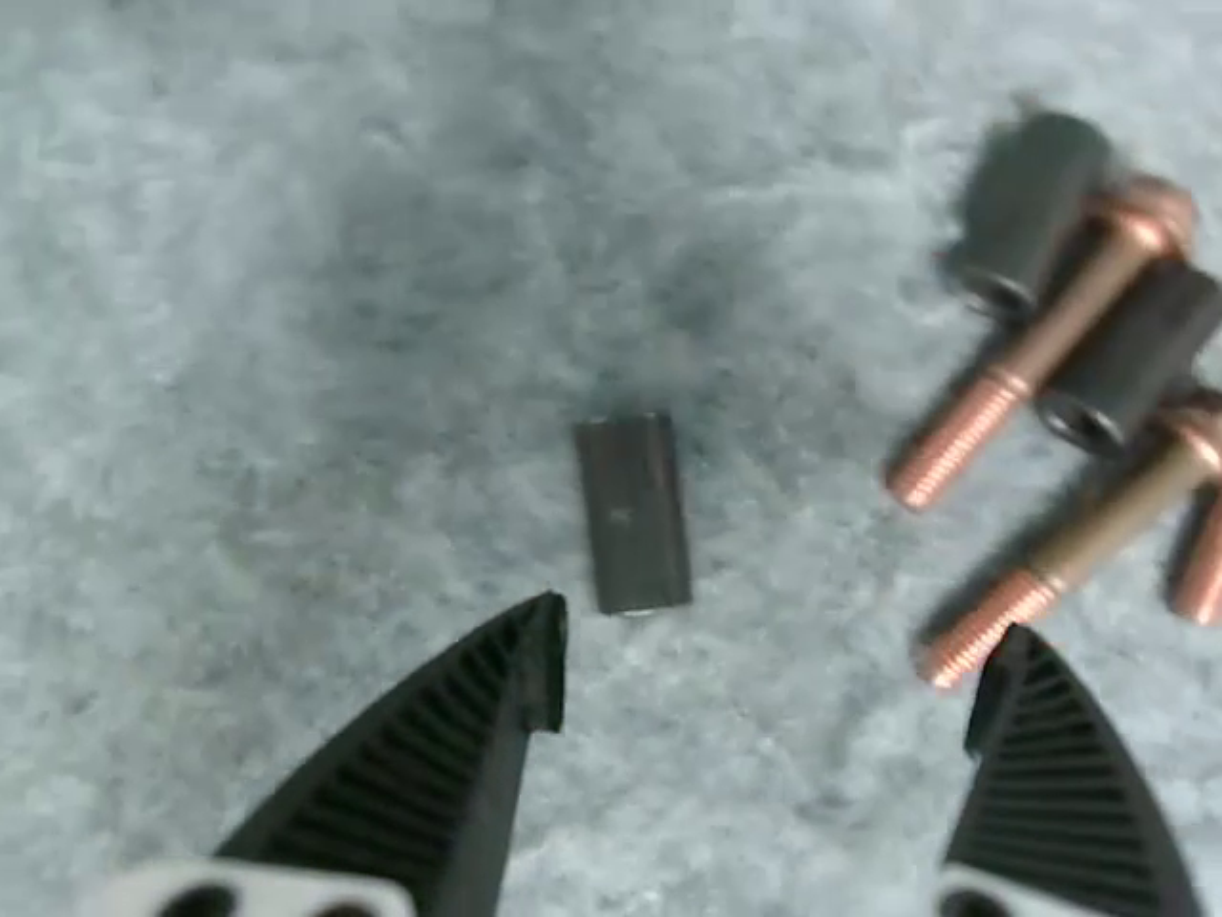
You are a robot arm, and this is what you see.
(1) I need the length of the loose sleeve near column 634, row 512. [millimetres] Answer in a sentence.
Solution: End to end, the loose sleeve near column 634, row 512 spans about 33 mm.
(2) Jaw opening for the loose sleeve near column 634, row 512, in millimetres? Answer in a sentence.
Solution: Side to side, the width of the loose sleeve near column 634, row 512 is about 16 mm.
(3) Estimate depth: the loose sleeve near column 634, row 512. [millimetres] Answer in a sentence.
Solution: As far as I can tell, the loose sleeve near column 634, row 512 is 145 mm from the camera.
